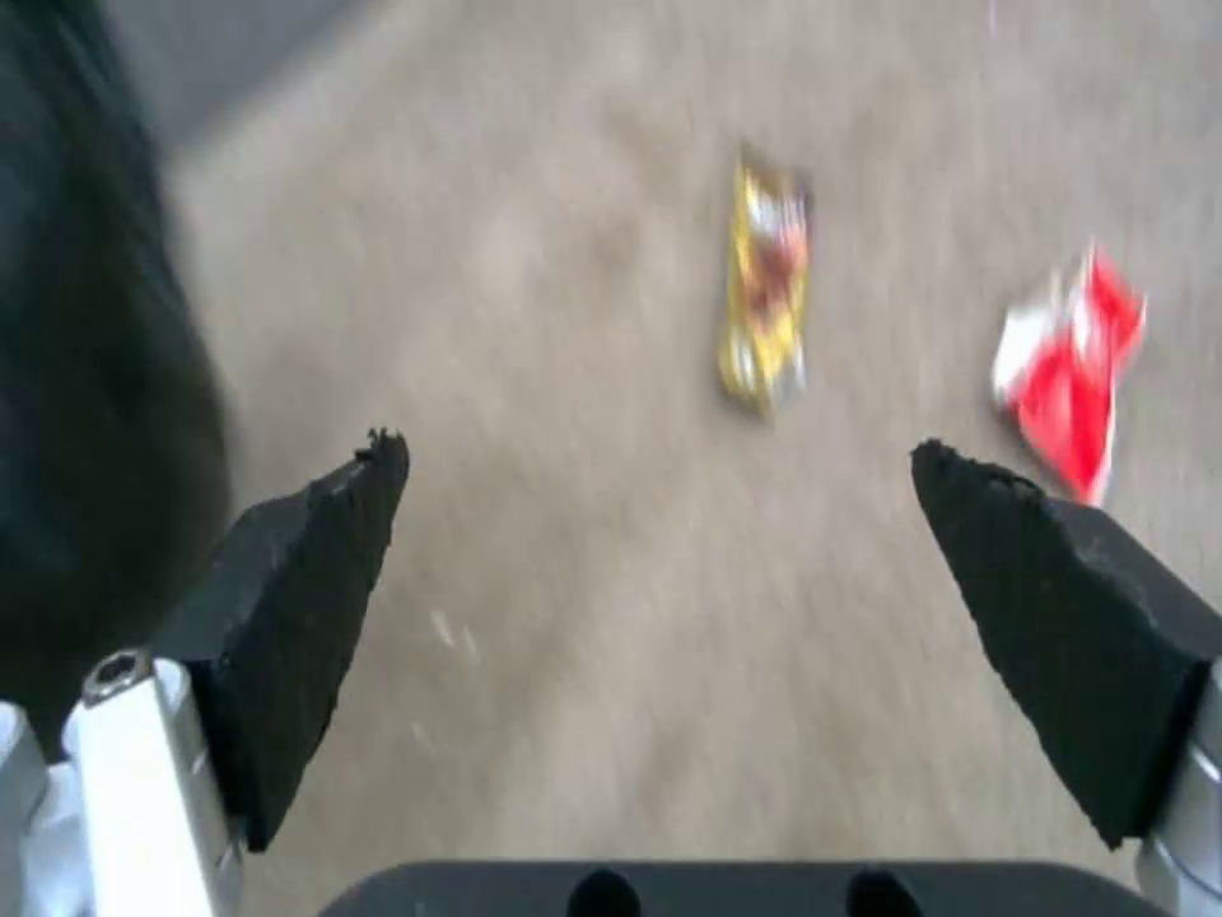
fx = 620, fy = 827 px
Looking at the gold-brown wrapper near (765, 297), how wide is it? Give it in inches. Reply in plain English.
2.7 inches
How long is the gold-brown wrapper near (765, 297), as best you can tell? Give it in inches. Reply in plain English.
Probably 8.0 inches.
